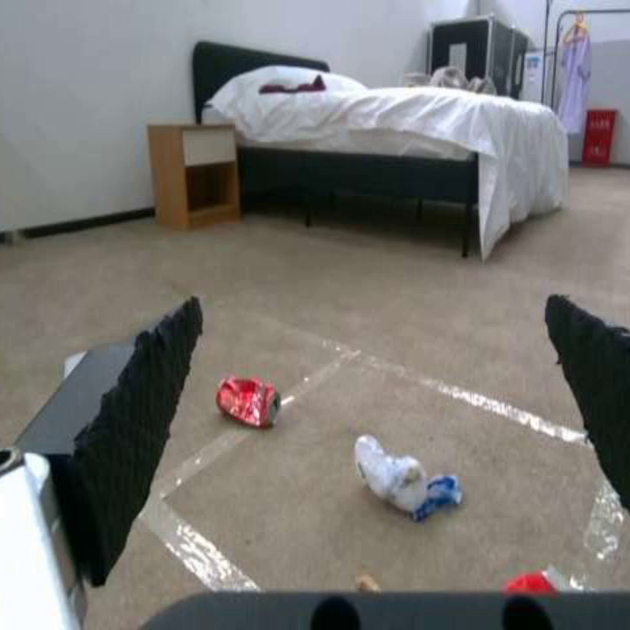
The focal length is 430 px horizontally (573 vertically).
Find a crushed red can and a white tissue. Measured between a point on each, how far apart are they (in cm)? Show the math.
Crushed red can: at (247, 400), depth ~ 89.9 cm
White tissue: at (402, 479), depth ~ 68.0 cm
Difference across the image ~ 30.3 cm
Depth difference = 89.9 - 68.0 = 21.9 cm
Straight-line distance = sqrt(difference across the image**2 + depth difference**2) = sqrt(30.3**2 + 21.9**2) = 37.4 cm
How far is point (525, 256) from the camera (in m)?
1.986
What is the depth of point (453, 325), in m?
1.330
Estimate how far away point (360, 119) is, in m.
2.166
